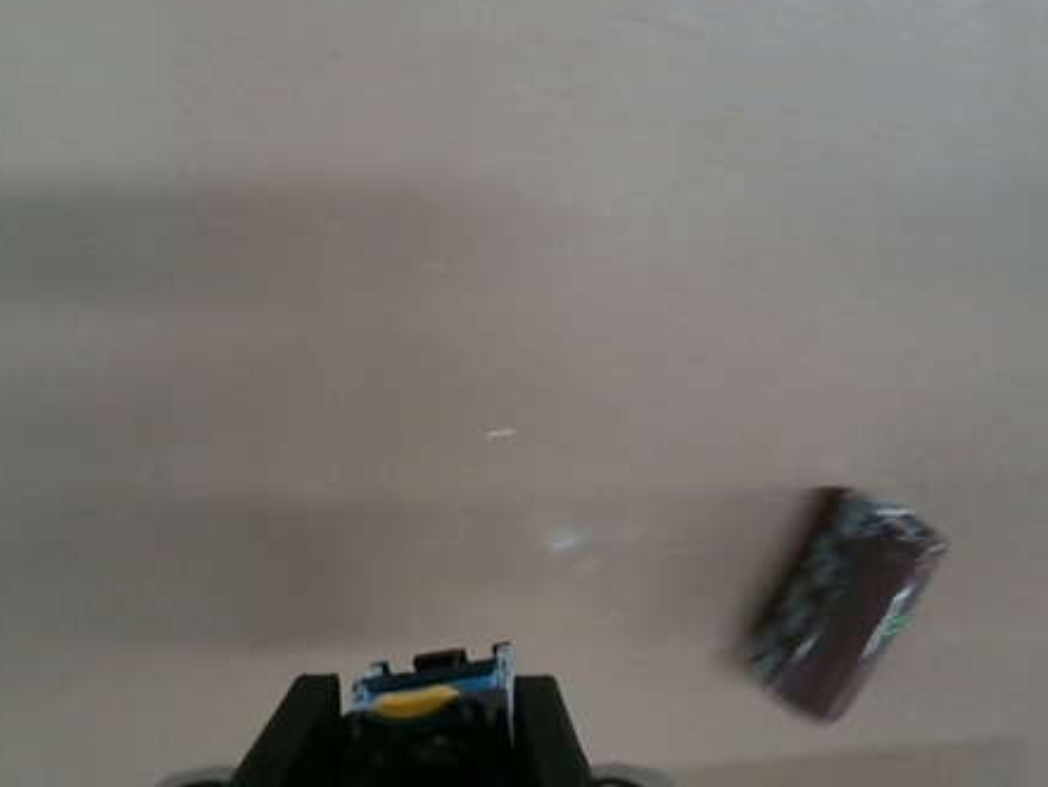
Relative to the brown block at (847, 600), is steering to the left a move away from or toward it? away from
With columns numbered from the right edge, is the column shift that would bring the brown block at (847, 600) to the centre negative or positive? positive
